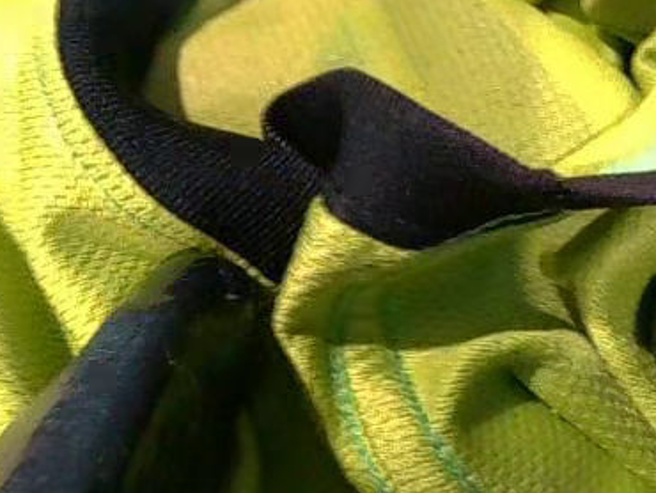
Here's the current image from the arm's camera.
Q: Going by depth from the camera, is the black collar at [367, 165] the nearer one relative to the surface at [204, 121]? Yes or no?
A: Yes.
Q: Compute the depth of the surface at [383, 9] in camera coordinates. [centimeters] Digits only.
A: 10.0
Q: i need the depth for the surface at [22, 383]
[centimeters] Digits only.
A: 8.9
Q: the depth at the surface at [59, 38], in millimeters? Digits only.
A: 94
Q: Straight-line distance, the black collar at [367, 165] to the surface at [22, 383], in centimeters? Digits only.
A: 4.9
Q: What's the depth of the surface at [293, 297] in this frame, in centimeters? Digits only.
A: 8.4
